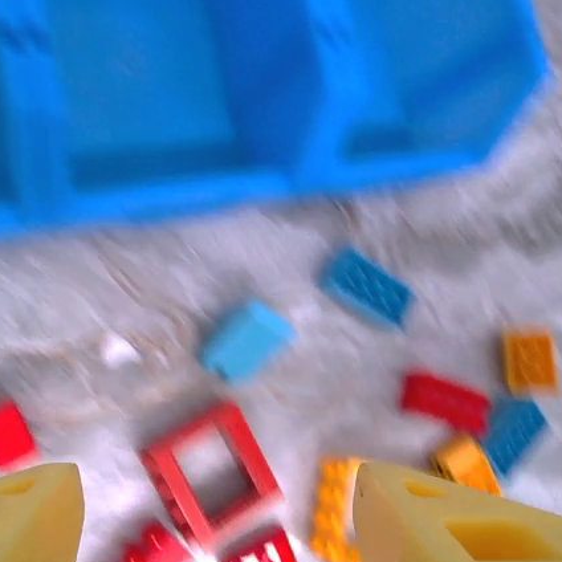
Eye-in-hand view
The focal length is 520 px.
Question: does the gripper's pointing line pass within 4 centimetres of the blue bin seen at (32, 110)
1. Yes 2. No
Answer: 2. No

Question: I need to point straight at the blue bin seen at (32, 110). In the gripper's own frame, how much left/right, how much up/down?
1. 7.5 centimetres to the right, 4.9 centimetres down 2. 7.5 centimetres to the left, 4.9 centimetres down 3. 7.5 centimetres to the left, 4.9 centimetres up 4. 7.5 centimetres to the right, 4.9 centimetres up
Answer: 3. 7.5 centimetres to the left, 4.9 centimetres up

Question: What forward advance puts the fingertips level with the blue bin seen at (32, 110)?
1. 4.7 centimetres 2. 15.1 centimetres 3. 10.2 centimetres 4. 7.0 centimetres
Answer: 2. 15.1 centimetres

